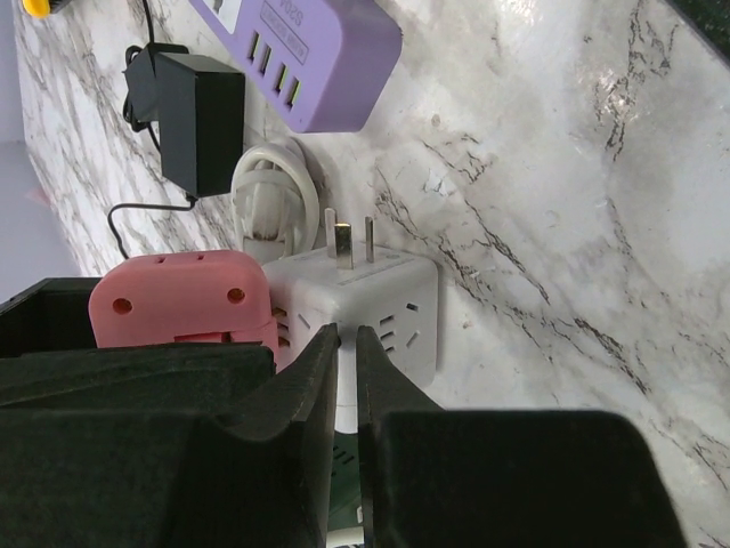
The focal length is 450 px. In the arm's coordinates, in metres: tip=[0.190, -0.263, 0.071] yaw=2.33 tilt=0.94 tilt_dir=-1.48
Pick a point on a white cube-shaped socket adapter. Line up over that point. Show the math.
White cube-shaped socket adapter: pixel (383, 288)
Going straight down, the gripper lands at: (348, 336)
Gap right in the image ≈ -0.003 m
Gap up in the image ≈ 0.011 m
Image right, in the arm's axes = (cos(yaw), sin(yaw)) = (cos(2.33), sin(2.33)) = (-0.688, 0.725)
Image up, in the arm's axes = (-sin(yaw), cos(yaw)) = (-0.725, -0.688)
Move = gap right × image right + gap up × image up = -0.003 × (-0.688, 0.725) + 0.011 × (-0.725, -0.688) = (-0.006, -0.010) m
Goal = tip + move = (0.190, -0.263) + (-0.006, -0.010) = (0.184, -0.273) m
Length of the move = √((-0.006)² + (-0.010)²) = 0.012 m
Lined up before moving (within 0.02 m)? 0.012 < 0.02, so yes
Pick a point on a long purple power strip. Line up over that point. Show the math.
Long purple power strip: pixel (321, 57)
Going straight down, the gripper lands at: (348, 336)
Gap right in the image ≈ -0.040 m
Gap up in the image ≈ 0.089 m
Image right, in the arm's axes = (cos(yaw), sin(yaw)) = (cos(2.33), sin(2.33)) = (-0.688, 0.725)
Image up, in the arm's axes = (-sin(yaw), cos(yaw)) = (-0.725, -0.688)
Move = gap right × image right + gap up × image up = -0.040 × (-0.688, 0.725) + 0.089 × (-0.725, -0.688) = (-0.037, -0.090) m
Goal = tip + move = (0.190, -0.263) + (-0.037, -0.090) = (0.153, -0.353) m
Length of the move = √((-0.037)² + (-0.090)²) = 0.097 m
Lined up before moving (within 0.02 m)? 0.097 ≥ 0.02, so no
